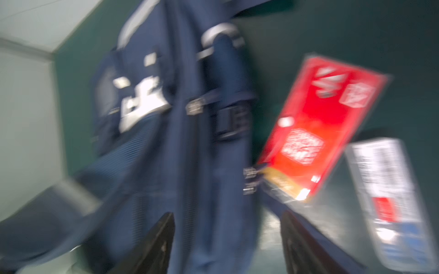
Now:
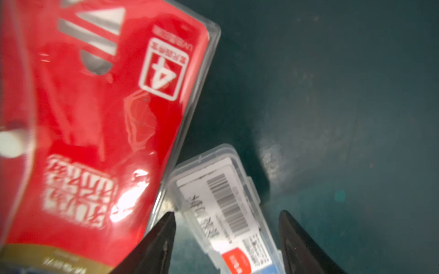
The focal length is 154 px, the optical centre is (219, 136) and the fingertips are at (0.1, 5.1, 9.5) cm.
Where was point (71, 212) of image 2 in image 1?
[293, 155]
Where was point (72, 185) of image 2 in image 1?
[297, 142]
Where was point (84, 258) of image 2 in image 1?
[292, 179]
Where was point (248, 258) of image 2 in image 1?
[394, 207]
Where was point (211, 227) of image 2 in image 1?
[369, 177]
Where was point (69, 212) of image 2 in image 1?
[292, 154]
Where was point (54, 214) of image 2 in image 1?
[284, 155]
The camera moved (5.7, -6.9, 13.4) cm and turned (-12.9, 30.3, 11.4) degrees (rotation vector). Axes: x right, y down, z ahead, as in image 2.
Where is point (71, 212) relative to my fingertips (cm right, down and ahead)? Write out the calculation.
In image 1: (293, 155)
Lens distortion: small
Corrected for the turn = (293, 155) rotated by (12.9, -30.3, -11.4) degrees = (206, 114)
Shift in x = 206 - 71 = 135 px
Pixels from centre = 206 - 219 = -13 px
Depth = (focal length * move right - pixels from centre * move ahead) / shift = (154 * 5.7 - (-13) * 13.4) / 135 = (877.8 - (-174.2)) / 135 = 1052 / 135 = 7.8 cm
Right of the camera ~ -7.5 cm
Down from the camera ~ 3.6 cm
From the fingertips = (right, down, depth) - fingertips = (-7.5, 3.6, 7.8) - (0.1, 5.1, 9.5) = (-7.6, -1.5, -1.7) cm
Is that point where the fingertips would close? no
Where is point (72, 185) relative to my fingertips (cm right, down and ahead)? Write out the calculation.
In image 1: (297, 142)
Lens distortion: small
Corrected for the turn = (297, 142) rotated by (12.9, -30.3, -11.4) degrees = (207, 101)
Shift in x = 207 - 72 = 135 px
Pixels from centre = 207 - 219 = -12 px
Depth = (focal length * move right - pixels from centre * move ahead) / shift = (154 * 5.7 - (-12) * 13.4) / 135 = (877.8 - (-160.8)) / 135 = 1038.6 / 135 = 7.7 cm
Right of the camera ~ -7.4 cm
Down from the camera ~ 2.3 cm
From the fingertips = (right, down, depth) - fingertips = (-7.4, 2.3, 7.7) - (0.1, 5.1, 9.5) = (-7.5, -2.8, -1.8) cm
Is that point where the fingertips would close? no
